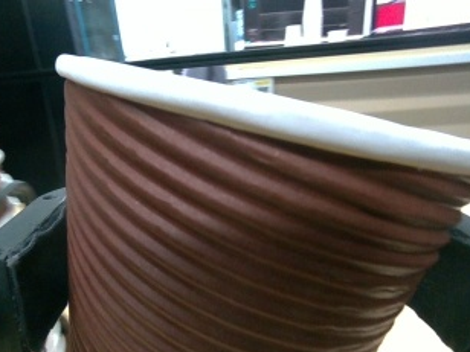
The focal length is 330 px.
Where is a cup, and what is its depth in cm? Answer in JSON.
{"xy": [261, 229], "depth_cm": 5.1}
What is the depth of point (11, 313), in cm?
6.4
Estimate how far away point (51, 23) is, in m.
1.22
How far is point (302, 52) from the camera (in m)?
1.01
